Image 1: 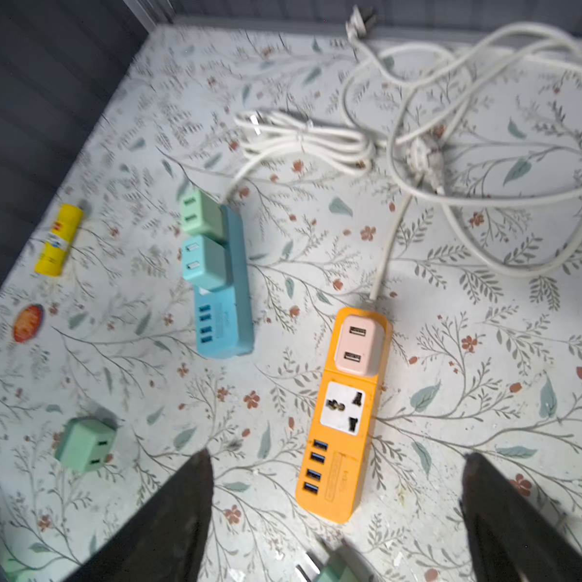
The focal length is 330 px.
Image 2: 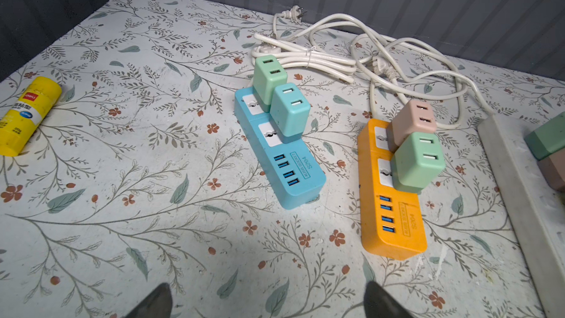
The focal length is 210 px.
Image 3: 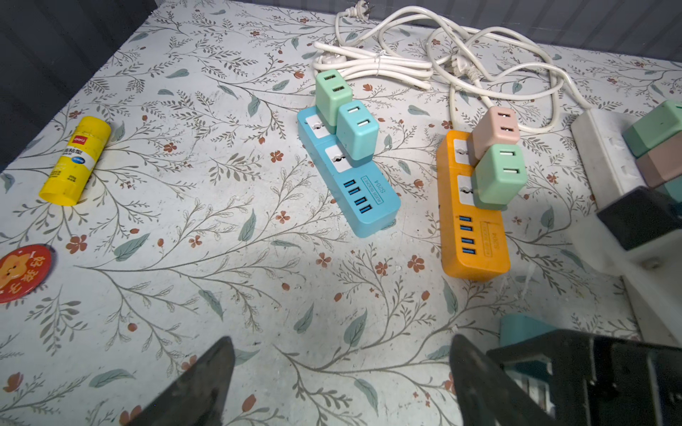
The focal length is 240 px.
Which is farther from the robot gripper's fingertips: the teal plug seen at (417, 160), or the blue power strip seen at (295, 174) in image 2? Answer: The teal plug.
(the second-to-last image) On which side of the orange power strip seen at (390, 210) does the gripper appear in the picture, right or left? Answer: Left.
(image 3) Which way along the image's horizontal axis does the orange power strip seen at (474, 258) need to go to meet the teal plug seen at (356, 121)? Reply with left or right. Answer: Left.
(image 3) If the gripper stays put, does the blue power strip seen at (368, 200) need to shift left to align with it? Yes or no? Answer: Yes.
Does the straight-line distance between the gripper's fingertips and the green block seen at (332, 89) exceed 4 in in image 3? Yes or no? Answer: Yes.
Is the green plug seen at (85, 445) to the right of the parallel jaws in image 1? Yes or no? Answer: No.
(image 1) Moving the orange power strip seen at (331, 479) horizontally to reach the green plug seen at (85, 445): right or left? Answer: Left.
